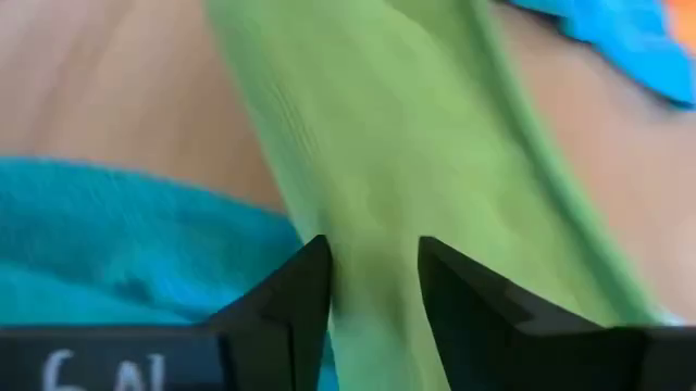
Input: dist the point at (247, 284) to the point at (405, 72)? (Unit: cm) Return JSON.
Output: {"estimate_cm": 13.7}
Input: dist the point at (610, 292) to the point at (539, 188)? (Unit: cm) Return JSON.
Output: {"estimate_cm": 6.4}
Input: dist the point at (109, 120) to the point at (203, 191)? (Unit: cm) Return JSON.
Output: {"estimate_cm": 5.1}
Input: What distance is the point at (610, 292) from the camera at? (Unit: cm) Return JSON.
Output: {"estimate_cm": 18.3}
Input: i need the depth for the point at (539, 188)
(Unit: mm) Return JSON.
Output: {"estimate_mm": 197}
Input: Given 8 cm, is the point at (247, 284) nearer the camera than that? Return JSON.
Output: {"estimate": false}
